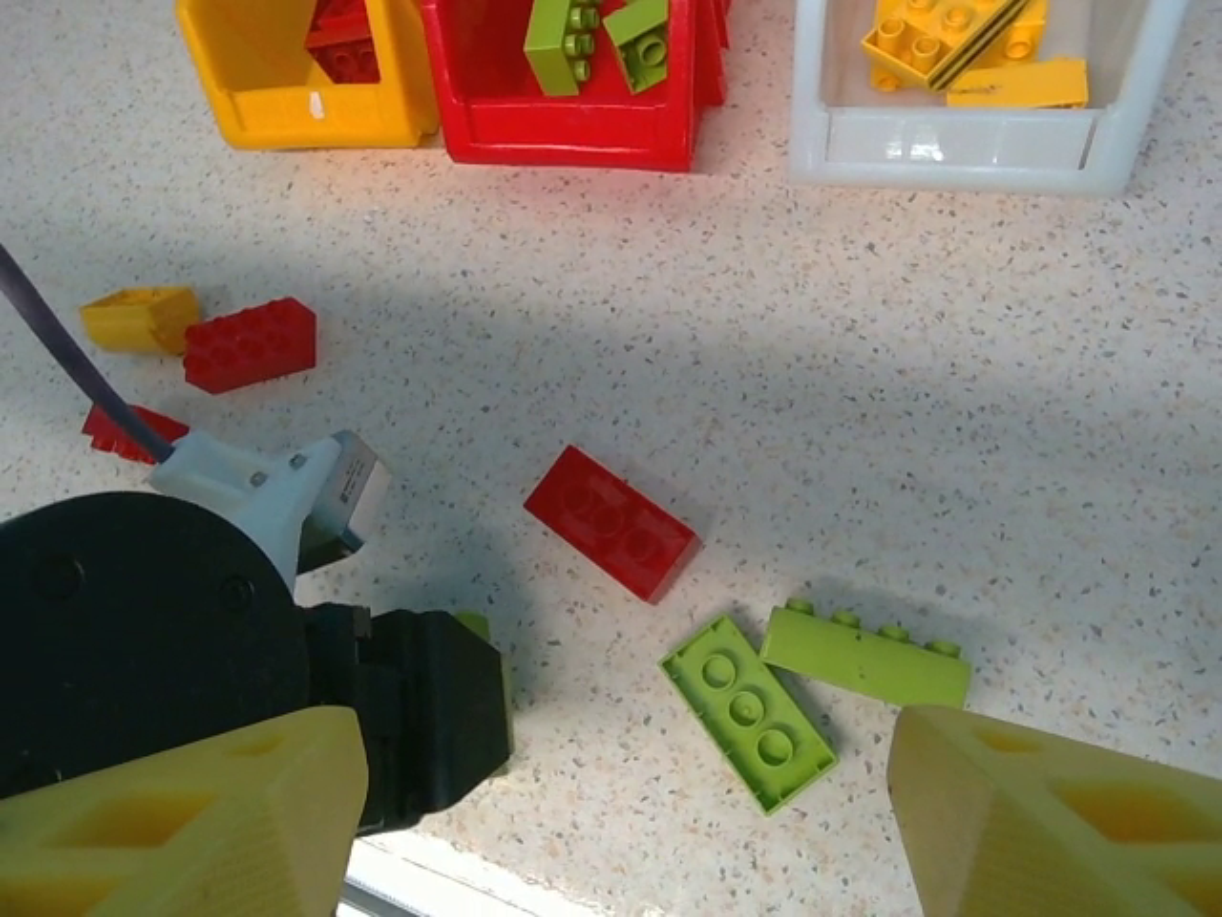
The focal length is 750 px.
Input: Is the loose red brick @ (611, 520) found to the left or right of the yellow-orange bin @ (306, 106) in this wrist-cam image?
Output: right
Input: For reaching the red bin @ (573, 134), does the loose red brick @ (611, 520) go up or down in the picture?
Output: up
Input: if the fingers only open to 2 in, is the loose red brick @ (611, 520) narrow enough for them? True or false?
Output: true
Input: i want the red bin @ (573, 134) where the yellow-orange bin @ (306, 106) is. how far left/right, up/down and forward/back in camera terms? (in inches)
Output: 5.4 in left / 1.4 in up / 1.9 in forward
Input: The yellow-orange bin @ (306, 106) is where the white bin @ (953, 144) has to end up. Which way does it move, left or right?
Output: left
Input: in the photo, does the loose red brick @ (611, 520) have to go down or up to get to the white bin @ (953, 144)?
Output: up
